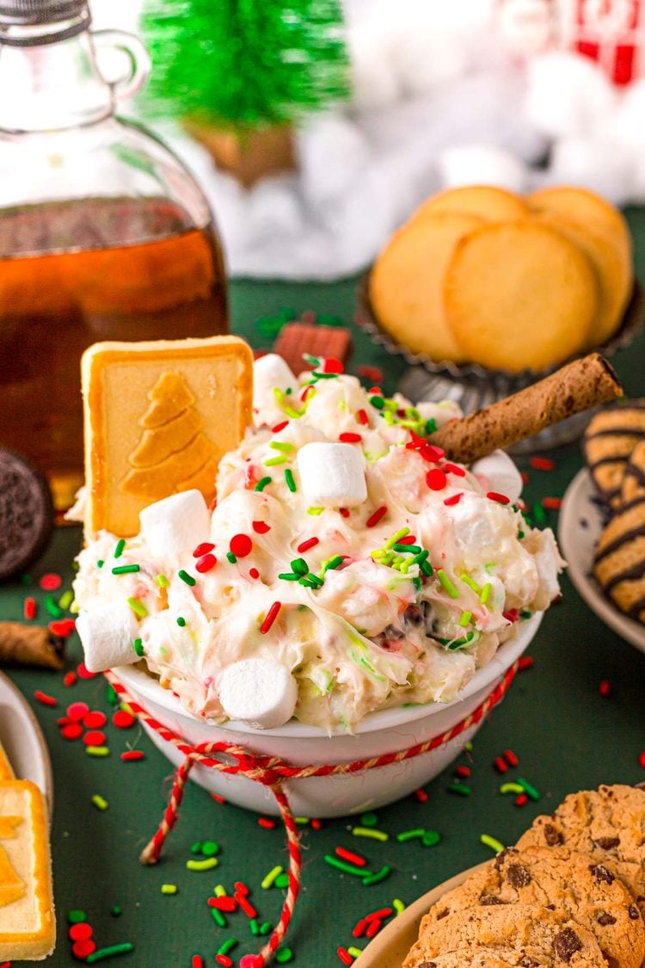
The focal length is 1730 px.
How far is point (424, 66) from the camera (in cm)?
96.2
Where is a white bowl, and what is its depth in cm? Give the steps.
Pixel: (332, 746)
Edge pixels: (169, 758), (476, 729)
Apparent size = √((476 − 169)² + (758 − 729)²) = 308 px
Real size ≈ 9.3 cm
Distance = focal length × real size ÷ apparent size = 1730 × 9.3 ÷ 308 = 52.2 cm
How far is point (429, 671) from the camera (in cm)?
50.7
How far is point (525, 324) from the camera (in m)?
0.71
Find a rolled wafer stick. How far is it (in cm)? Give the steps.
Pixel: (531, 410)
Edge pixels: (444, 448), (614, 373)
Apparent size = √((614 − 444)² + (448 − 373)²) = 186 px
Real size ≈ 5.8 cm
Distance = focal length × real size ÷ apparent size = 1730 × 5.8 ÷ 186 = 53.9 cm
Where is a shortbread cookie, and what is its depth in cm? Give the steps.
Pixel: (158, 421)
Edge pixels: (85, 527), (226, 336)
Apparent size = √((226 − 85)² + (527 − 336)²) = 237 px
Real size ≈ 7.7 cm
Distance = focal length × real size ÷ apparent size = 1730 × 7.7 ÷ 237 = 56.2 cm
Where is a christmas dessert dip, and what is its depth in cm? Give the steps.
Pixel: (318, 562)
Edge pixels: (78, 608), (546, 531)
Apparent size = √((546 − 78)² + (608 − 531)²) = 474 px
Real size ≈ 14.2 cm
Distance = focal length × real size ÷ apparent size = 1730 × 14.2 ÷ 474 = 51.8 cm
